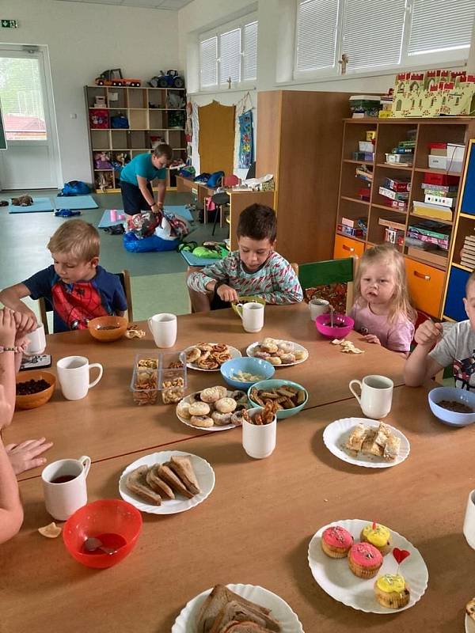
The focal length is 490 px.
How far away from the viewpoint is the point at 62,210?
7.49 metres

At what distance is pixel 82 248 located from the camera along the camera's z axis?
1.88 m

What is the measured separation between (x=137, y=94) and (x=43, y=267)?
574cm

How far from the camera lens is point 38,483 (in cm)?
101

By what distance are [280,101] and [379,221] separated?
1.31 m

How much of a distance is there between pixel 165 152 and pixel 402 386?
4.85 meters

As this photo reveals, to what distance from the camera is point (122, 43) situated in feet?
29.9

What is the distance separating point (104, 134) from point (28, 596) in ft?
32.2

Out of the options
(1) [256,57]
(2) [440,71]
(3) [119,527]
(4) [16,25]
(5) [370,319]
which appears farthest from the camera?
(4) [16,25]

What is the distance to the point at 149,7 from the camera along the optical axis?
9070mm

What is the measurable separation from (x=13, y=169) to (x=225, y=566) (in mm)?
10214

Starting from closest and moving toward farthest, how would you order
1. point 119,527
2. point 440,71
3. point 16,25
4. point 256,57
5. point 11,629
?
1. point 11,629
2. point 119,527
3. point 440,71
4. point 256,57
5. point 16,25

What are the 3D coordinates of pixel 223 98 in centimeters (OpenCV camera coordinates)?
(-22, -344, 779)

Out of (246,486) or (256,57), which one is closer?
(246,486)

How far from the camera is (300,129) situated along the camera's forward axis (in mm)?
4289

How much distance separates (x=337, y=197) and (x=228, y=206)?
88.6 inches

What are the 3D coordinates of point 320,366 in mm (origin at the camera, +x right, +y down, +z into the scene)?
(258, 157, 1542)

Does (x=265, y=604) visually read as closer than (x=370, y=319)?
Yes

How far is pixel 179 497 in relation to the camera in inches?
38.4

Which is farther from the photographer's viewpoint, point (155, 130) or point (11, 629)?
point (155, 130)

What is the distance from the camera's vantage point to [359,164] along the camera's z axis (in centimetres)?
446

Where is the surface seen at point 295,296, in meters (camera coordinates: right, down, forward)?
(0.25, -0.09, 2.11)

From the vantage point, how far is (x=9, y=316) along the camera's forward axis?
128cm
